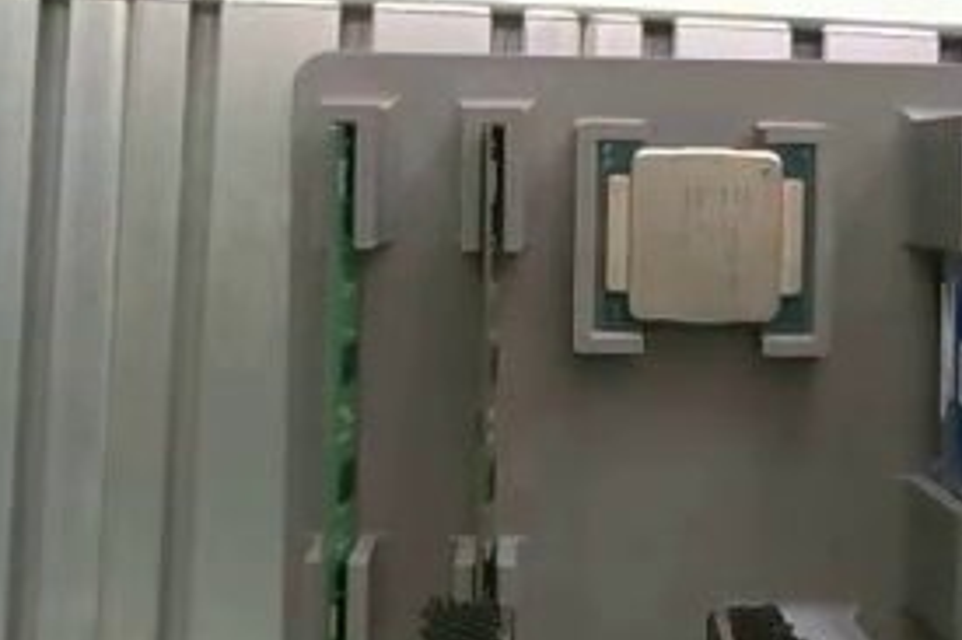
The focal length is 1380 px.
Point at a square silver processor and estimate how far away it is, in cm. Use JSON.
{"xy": [704, 229], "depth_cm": 34.3}
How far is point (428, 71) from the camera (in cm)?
35.8
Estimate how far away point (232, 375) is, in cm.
35.9
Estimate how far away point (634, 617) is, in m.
0.353
